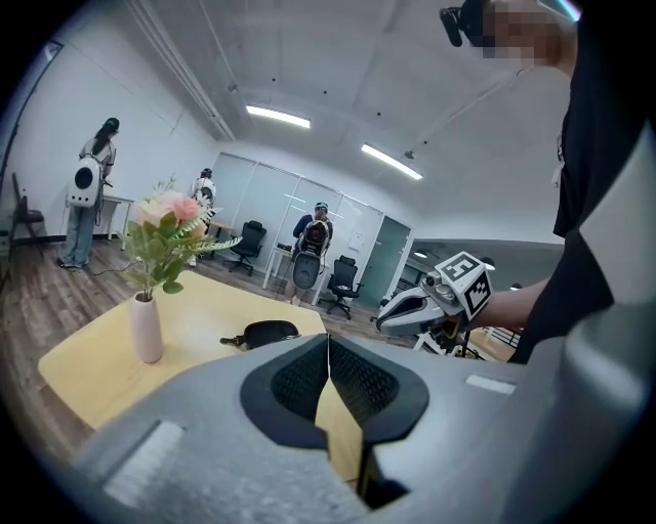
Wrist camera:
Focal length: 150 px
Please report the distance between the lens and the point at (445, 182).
Estimated at 3.068 metres.

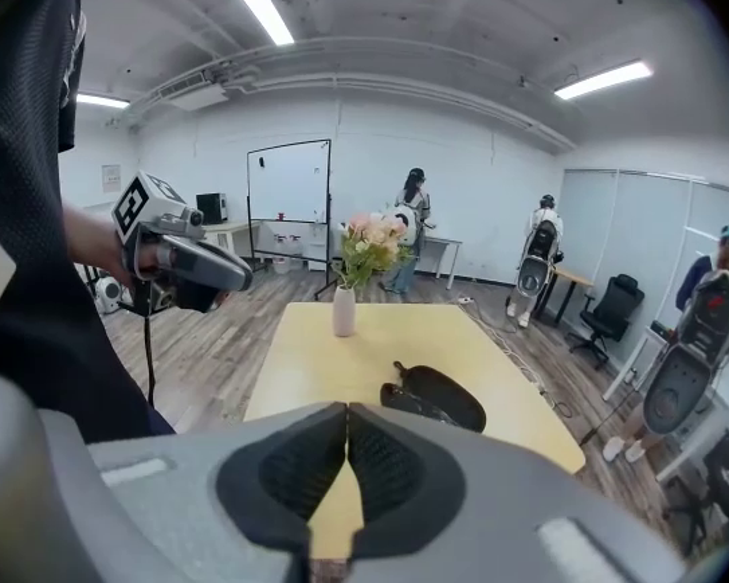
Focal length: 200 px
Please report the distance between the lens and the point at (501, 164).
Estimated at 2.812 metres.

